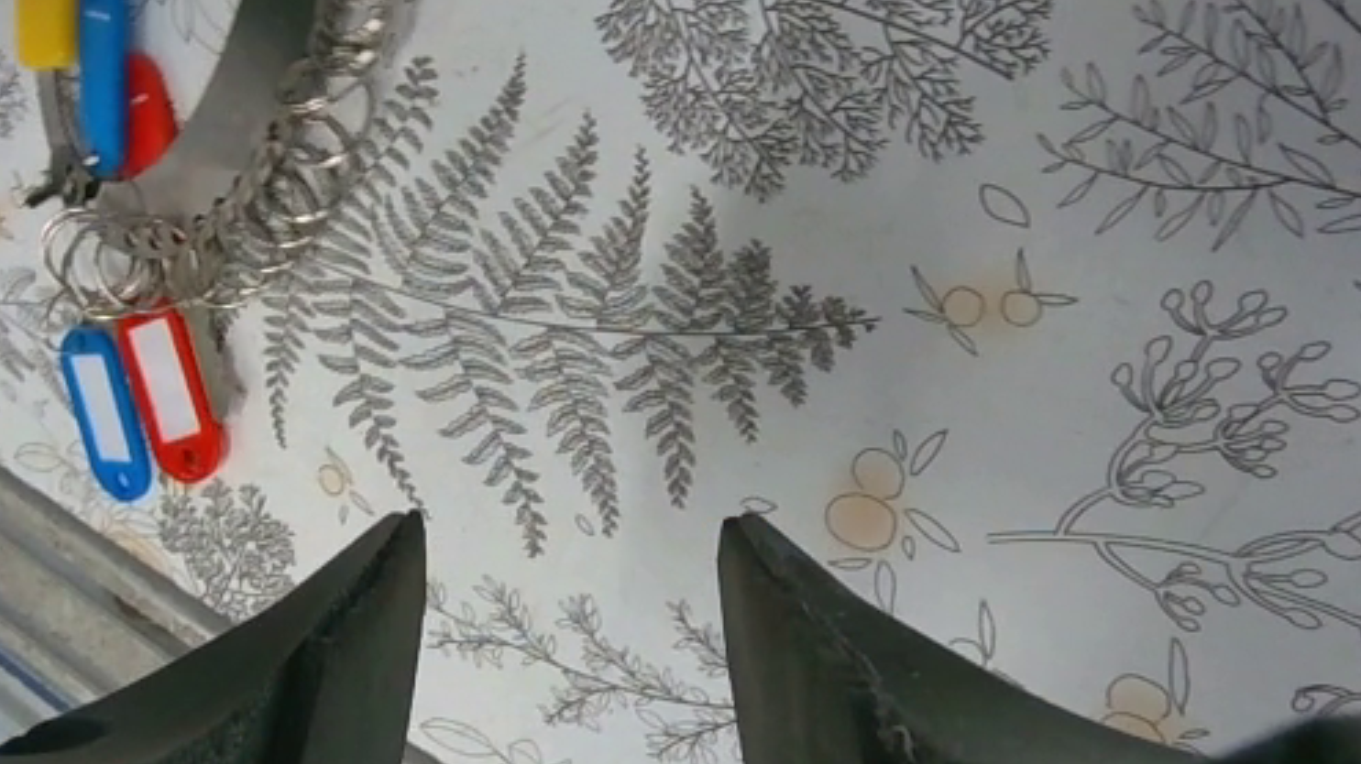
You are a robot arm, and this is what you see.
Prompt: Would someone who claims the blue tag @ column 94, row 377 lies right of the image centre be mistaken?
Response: yes

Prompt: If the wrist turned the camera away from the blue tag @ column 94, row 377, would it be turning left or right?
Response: right

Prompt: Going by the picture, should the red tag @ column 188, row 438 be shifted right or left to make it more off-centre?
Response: left

